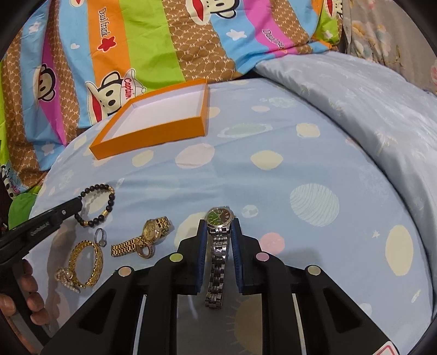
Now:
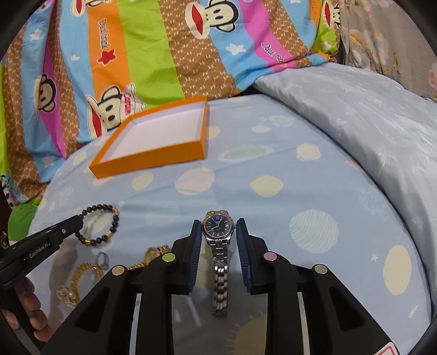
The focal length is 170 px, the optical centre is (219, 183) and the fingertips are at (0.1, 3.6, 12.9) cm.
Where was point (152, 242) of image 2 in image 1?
[150, 215]
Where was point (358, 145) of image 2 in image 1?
[357, 125]
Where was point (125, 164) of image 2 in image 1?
[126, 143]
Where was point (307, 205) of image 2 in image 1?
[307, 178]
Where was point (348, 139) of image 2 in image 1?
[348, 120]
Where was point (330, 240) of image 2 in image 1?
[330, 214]
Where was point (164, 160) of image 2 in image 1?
[164, 137]
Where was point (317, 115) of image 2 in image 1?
[317, 96]
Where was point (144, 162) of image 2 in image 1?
[144, 140]
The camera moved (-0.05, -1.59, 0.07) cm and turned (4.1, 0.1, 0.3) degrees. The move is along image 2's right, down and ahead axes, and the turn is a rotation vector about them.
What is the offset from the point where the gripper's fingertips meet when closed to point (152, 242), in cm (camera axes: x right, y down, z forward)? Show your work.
In image 1: (150, 215)
Lens distortion: too large to triangulate
Depth ≈ 15.3 cm
Right of the camera ≈ -6.7 cm
Down from the camera ≈ 5.9 cm
Offset = (right, down, depth) − fingertips = (-6.7, 5.9, 15.3) − (0.1, 3.6, 12.9) = (-6.8, 2.3, 2.4) cm
Between the fingers? no
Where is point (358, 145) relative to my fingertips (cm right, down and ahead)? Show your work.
In image 1: (357, 125)
Lens distortion: too large to triangulate
Depth ≈ 16.5 cm
Right of the camera ≈ 18.6 cm
Down from the camera ≈ -5.1 cm
Offset = (right, down, depth) − fingertips = (18.6, -5.1, 16.5) − (0.1, 3.6, 12.9) = (18.5, -8.7, 3.6) cm
Between the fingers? no
